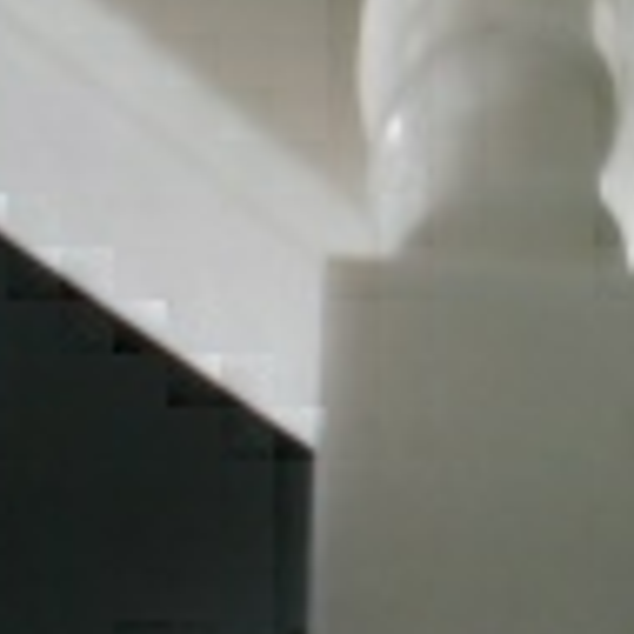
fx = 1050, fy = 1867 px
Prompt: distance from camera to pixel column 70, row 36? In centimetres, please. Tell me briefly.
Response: Depth: 12.0 cm.

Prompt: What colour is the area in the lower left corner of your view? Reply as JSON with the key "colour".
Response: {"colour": "black"}

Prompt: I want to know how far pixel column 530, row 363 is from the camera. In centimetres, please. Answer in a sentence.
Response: Pixel column 530, row 363 sits about 7.1 cm away.

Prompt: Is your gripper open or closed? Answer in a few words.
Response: Can't tell; no gripper clearly visible.

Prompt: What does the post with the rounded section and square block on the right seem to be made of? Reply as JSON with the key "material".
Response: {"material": "painted wood"}

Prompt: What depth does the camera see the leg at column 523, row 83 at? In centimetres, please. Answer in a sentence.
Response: The leg at column 523, row 83 sits about 8.2 cm away.

